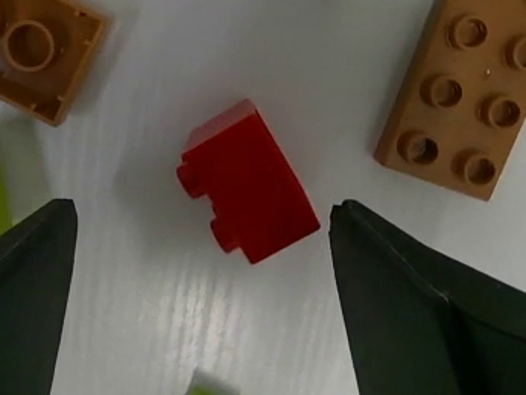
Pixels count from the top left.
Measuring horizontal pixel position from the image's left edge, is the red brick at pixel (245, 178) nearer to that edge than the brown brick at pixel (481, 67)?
yes
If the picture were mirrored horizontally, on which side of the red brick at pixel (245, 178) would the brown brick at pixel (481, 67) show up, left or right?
left
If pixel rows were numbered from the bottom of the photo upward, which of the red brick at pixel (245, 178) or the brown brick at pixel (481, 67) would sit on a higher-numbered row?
the brown brick
